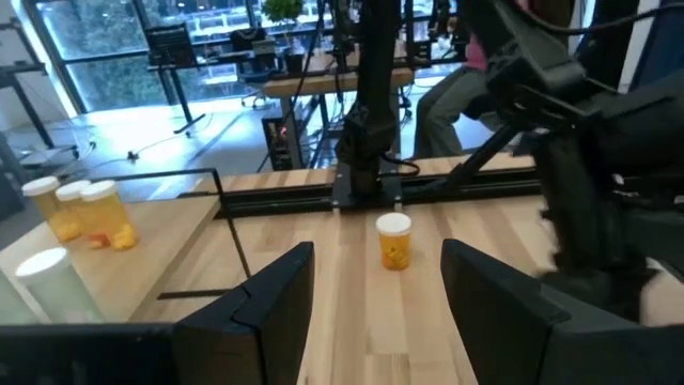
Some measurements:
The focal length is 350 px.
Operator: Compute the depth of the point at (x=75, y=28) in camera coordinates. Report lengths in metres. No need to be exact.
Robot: 3.94 metres
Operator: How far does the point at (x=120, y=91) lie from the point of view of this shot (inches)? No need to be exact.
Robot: 167 inches
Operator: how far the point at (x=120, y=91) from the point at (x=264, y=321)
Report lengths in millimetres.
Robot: 5200 millimetres
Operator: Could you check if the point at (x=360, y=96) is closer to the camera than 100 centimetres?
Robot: Yes
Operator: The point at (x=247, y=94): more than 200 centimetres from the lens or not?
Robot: Yes
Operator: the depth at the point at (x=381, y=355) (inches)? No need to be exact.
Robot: 14 inches
